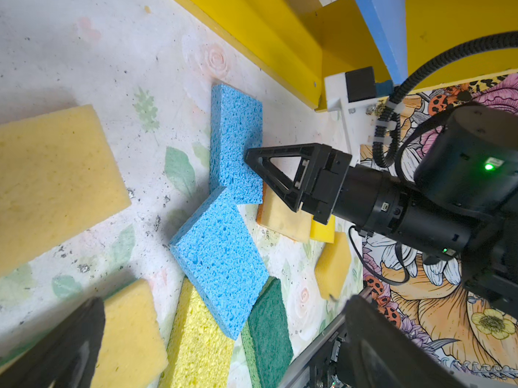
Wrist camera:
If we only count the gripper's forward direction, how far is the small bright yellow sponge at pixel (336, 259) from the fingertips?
11.0 in

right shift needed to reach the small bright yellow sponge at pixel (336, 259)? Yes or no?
Yes

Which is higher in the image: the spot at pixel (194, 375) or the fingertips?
The fingertips

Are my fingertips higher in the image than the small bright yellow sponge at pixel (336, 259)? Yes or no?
No

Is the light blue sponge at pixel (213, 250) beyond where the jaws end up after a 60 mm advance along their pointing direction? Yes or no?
Yes

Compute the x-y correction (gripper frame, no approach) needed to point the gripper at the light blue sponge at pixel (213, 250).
Left by 0.4 in, down by 2.9 in

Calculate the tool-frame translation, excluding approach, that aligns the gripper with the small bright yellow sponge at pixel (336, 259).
Right by 8.3 in, down by 10.1 in

